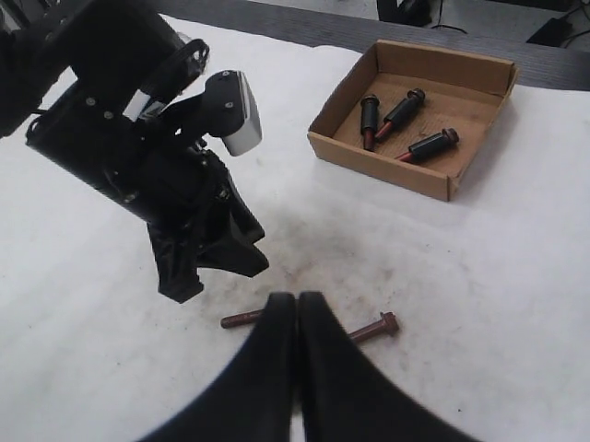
### Is the cardboard box at pixel (383, 170) in excess of 200 millimeters from the lens? Answer yes or no.
yes

### Is pixel (454, 139) in excess of 570 millimeters from the lens? Answer yes or no.
no

### Is pixel (426, 425) in excess of 28 millimeters from the lens? Answer yes or no.
yes

### Is pixel (111, 418) in excess of 200 millimeters from the lens? Answer yes or no.
yes

### Is pixel (337, 210) in excess of 1000 millimeters from the lens? Answer yes or no.
no

